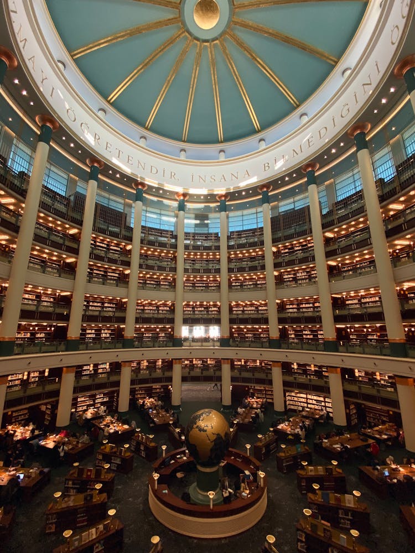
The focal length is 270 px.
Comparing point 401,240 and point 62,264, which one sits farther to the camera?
point 62,264

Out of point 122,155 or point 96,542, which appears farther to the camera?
point 122,155

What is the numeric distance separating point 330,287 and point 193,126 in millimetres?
18644

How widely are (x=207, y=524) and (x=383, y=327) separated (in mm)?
14734

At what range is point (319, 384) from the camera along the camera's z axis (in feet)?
61.7

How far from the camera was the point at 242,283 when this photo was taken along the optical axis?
25.4 meters

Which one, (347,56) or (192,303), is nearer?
(347,56)

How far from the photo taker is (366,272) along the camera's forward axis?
16.5 meters

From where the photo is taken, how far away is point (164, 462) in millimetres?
11562

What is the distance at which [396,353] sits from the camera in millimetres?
13695

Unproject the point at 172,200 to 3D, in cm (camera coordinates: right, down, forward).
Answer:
(-344, -745, 2612)

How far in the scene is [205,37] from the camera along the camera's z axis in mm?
19797

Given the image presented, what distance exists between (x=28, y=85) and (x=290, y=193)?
2008cm

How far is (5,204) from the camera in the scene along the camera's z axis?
15664 millimetres

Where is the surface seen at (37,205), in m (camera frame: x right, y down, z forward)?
(-9.58, -3.99, 15.06)

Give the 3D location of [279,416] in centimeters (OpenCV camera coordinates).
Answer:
(522, 1014, 1928)

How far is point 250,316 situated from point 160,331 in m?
8.18

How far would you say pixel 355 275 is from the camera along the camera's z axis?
56.0 feet

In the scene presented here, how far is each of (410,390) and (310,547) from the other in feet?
31.1

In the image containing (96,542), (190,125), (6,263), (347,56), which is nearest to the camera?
(96,542)

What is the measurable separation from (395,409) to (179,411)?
14.1 metres

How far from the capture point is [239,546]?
7.95m

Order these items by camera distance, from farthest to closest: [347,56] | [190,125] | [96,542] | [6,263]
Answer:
[190,125] > [347,56] > [6,263] > [96,542]
